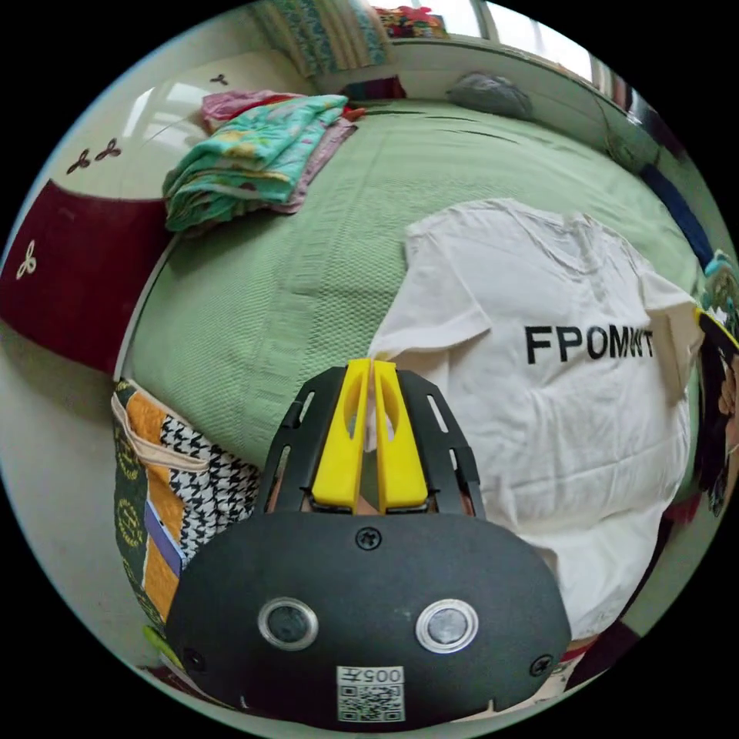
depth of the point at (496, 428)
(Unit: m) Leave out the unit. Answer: 0.217
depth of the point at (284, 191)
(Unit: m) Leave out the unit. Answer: 0.322
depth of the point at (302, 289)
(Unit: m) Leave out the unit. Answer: 0.302
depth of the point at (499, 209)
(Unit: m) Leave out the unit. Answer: 0.254
